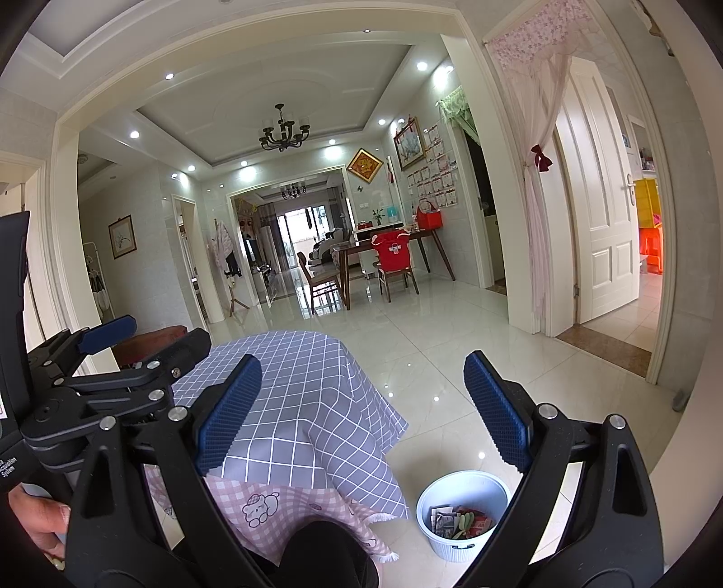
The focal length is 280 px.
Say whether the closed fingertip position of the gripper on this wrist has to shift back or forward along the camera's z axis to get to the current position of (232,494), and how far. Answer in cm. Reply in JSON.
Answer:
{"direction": "forward", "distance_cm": 15.2}

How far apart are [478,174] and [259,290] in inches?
160.90

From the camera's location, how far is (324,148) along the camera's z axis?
181.11 inches

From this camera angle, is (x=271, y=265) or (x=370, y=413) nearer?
(x=370, y=413)

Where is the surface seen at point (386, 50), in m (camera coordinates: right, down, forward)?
(0.231, -2.289, 2.086)

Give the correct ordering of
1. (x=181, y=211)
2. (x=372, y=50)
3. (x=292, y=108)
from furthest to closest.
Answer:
(x=181, y=211) → (x=292, y=108) → (x=372, y=50)

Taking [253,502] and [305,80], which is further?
[305,80]

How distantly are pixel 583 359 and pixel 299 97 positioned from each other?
3702 millimetres

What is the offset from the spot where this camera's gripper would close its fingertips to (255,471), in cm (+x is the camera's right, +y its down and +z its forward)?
(-15.3, 23.4, 17.4)

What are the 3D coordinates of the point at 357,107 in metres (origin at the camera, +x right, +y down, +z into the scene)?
(-0.077, -2.467, 3.464)

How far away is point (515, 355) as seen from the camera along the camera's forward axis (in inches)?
59.37

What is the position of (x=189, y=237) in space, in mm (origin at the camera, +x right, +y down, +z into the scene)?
(-2768, -671, 3809)

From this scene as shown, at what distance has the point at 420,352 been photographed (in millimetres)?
1919

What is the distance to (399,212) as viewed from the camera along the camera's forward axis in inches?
191.77

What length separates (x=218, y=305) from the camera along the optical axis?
4089mm

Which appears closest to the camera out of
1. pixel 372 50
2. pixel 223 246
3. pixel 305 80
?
pixel 372 50

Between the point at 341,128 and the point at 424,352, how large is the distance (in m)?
3.87

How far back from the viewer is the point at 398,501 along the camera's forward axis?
1.600ft

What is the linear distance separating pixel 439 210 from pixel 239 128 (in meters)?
2.89

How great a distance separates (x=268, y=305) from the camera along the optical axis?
176.09 inches

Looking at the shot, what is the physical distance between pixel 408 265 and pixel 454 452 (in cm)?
243.3

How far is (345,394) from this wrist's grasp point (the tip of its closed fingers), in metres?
0.39

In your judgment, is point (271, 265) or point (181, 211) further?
point (271, 265)

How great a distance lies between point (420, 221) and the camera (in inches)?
139.17

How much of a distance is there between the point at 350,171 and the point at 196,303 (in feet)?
11.14

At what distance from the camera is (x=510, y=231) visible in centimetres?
167.6

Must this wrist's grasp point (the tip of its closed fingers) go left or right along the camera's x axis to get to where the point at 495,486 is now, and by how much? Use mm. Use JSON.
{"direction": "right", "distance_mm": 354}
